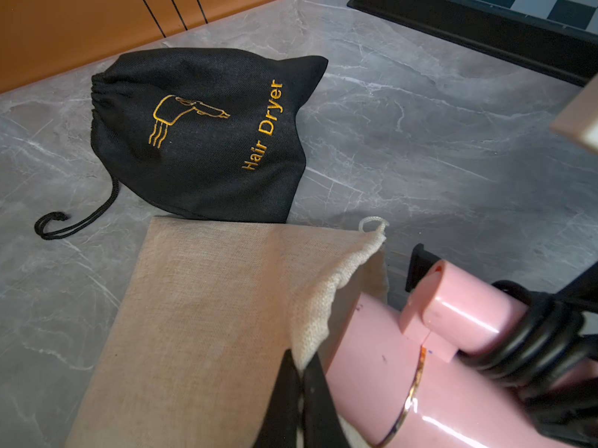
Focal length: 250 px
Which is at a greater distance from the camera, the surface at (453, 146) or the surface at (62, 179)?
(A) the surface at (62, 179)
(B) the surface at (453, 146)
A
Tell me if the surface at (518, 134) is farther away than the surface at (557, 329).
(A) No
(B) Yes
B
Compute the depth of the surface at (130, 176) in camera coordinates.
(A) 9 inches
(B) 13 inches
A
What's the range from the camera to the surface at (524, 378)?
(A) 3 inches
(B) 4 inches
B
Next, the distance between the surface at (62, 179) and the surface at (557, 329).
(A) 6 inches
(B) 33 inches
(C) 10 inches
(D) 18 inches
D
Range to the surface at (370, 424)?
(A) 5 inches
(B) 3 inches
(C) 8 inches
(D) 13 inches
A
